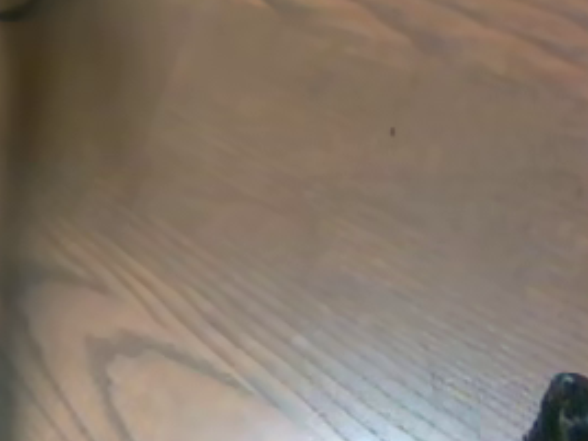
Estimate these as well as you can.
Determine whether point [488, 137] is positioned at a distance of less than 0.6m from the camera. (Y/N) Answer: Y
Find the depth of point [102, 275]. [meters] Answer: 0.405m
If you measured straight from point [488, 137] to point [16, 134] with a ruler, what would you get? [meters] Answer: 0.304m
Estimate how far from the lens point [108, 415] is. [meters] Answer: 0.384m
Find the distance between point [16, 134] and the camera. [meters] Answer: 0.462m
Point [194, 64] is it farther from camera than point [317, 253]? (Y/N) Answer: Y
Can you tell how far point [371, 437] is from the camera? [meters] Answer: 0.322m
